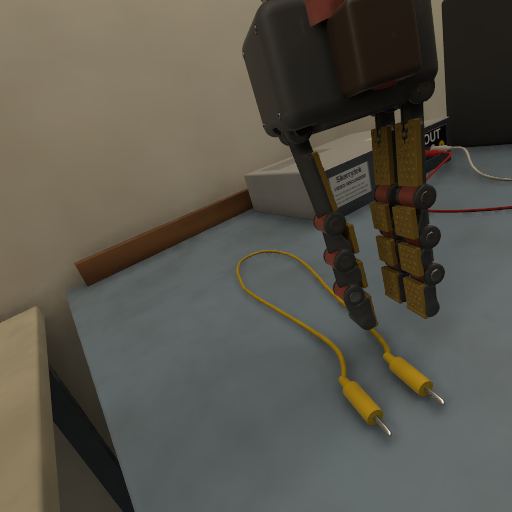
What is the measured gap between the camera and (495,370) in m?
0.20

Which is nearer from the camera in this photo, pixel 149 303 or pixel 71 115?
pixel 149 303

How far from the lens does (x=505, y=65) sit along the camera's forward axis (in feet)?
1.97

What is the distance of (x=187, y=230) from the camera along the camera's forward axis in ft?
2.30

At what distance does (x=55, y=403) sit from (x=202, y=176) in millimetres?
563

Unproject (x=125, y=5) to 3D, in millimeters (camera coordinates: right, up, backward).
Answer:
(-261, 500, -615)

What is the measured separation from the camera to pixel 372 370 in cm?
22.9

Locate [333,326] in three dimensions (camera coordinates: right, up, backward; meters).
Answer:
(0.072, -0.066, -0.287)

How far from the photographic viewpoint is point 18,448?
0.26 meters

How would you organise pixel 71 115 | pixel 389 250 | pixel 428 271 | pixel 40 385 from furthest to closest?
pixel 71 115
pixel 40 385
pixel 389 250
pixel 428 271

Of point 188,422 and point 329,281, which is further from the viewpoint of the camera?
point 329,281

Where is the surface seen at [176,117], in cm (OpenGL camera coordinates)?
(-18.2, 31.8, -70.6)

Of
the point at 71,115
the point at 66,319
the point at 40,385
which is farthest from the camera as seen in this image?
the point at 66,319

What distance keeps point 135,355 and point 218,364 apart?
0.11m

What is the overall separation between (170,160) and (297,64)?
62.1cm

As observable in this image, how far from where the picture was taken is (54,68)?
0.57 metres

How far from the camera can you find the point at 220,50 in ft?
2.43

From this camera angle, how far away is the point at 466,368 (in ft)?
0.68

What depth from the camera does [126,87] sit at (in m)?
0.64

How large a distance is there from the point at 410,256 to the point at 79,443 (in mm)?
711

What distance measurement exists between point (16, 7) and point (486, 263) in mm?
799

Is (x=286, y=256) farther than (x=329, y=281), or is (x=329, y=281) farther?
(x=286, y=256)

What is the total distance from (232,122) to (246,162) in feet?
0.34
